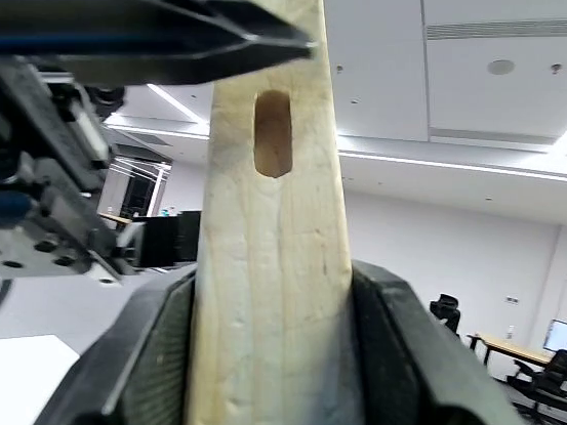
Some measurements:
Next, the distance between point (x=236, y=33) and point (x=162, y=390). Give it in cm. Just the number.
8.3
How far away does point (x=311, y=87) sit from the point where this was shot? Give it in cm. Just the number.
10.3
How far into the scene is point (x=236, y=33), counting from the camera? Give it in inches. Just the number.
3.1
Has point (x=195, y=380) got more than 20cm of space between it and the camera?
No
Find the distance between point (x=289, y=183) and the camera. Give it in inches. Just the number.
3.5
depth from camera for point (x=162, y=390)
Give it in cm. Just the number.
6.0
